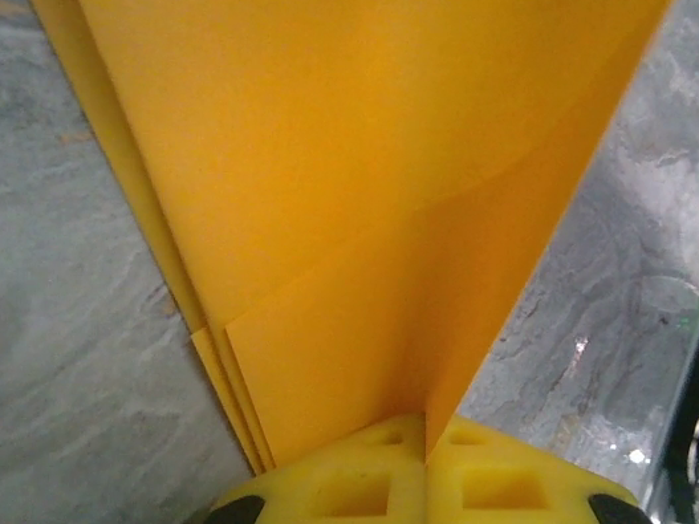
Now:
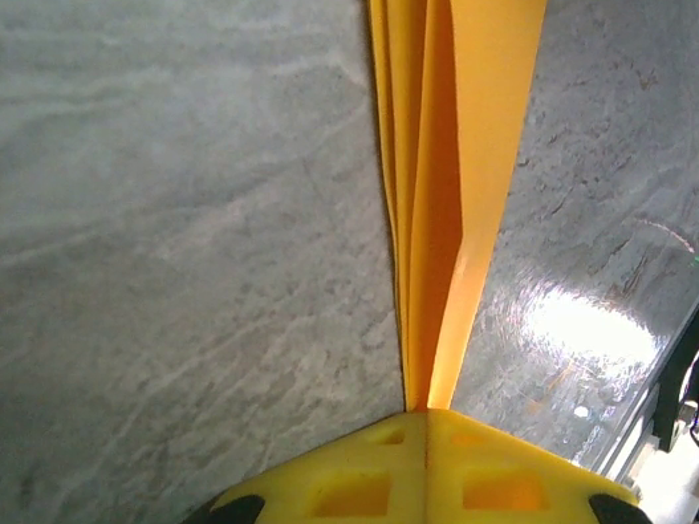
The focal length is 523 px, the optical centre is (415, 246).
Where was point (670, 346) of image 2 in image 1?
[665, 431]
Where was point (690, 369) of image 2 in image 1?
[693, 447]
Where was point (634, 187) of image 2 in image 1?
[555, 321]
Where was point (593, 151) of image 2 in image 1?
hidden
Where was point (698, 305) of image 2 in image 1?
[687, 376]
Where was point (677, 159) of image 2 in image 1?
[602, 270]
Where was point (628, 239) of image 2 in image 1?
[565, 368]
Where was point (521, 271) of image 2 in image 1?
hidden
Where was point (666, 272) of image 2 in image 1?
[630, 370]
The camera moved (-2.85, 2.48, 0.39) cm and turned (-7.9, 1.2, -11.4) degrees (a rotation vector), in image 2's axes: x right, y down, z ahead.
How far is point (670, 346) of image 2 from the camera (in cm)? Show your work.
Match in image 1: (665, 431)
Lens distortion: small
Without the rotation = (665, 431) rotated by (7.9, -1.2, 11.4) degrees = (609, 394)
Shift in x = 609 - 670 = -61 px
Pixels from centre = 609 - 415 = 194 px
Depth = (focal length · move right - pixels from centre · move ahead) / shift = (523 · (-2.85) - 194 · 0.39) / (-61) = (-1490.55 - 75.66) / (-61) = -1566.21 / (-61) = 25.7 cm
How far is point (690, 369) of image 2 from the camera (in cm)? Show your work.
Match in image 1: (693, 447)
Lens distortion: small
Without the rotation = (693, 447) rotated by (7.9, -1.2, 11.4) degrees = (631, 413)
Shift in x = 631 - 690 = -59 px
Pixels from centre = 631 - 415 = 216 px
Depth = (focal length · move right - pixels from centre · move ahead) / shift = (523 · (-2.85) - 216 · 0.39) / (-59) = (-1490.55 - 84.24) / (-59) = -1574.79 / (-59) = 26.7 cm
